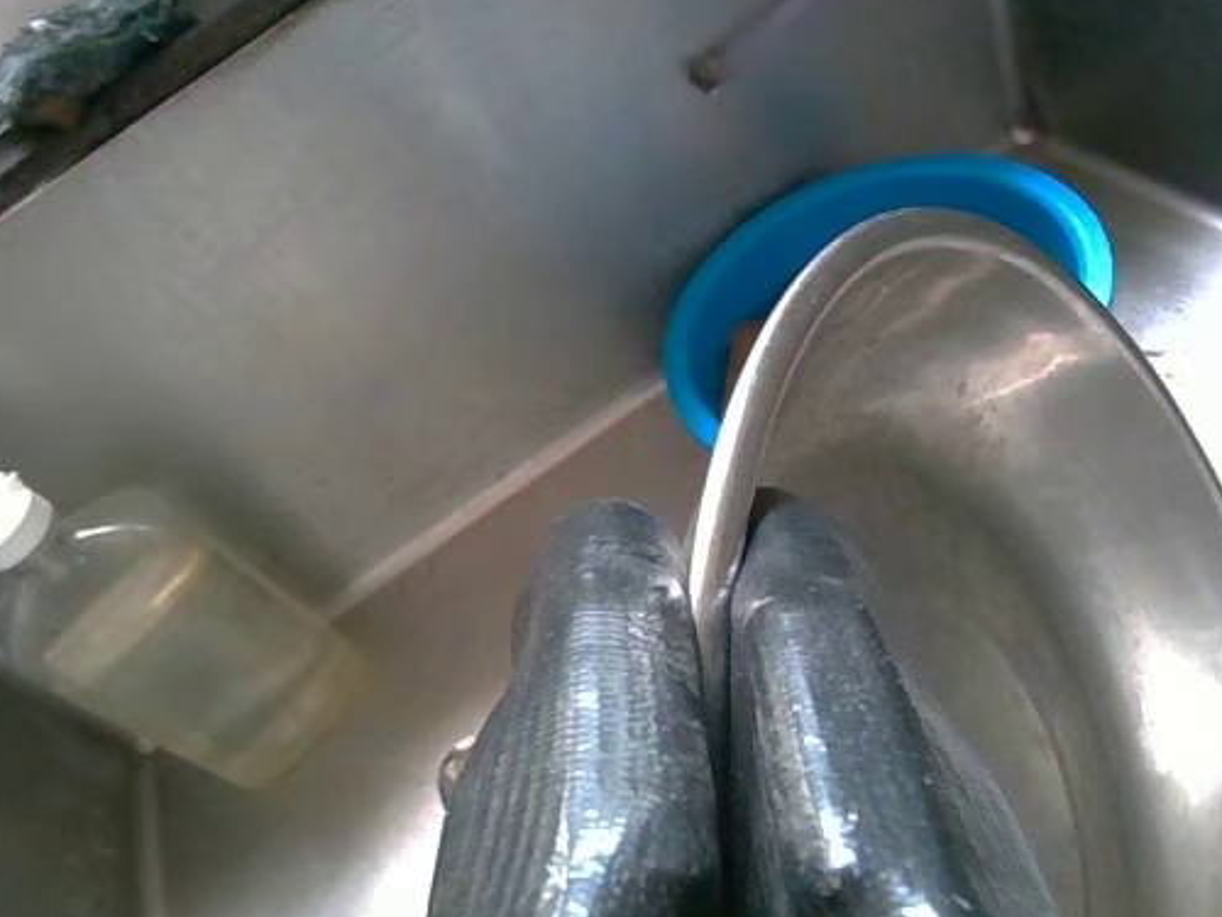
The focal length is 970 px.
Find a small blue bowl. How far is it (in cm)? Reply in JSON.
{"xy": [773, 245], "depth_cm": 41.3}
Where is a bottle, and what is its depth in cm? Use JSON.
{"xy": [145, 619], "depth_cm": 34.7}
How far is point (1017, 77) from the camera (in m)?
0.431
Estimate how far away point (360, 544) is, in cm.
44.7
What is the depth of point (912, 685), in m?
0.069
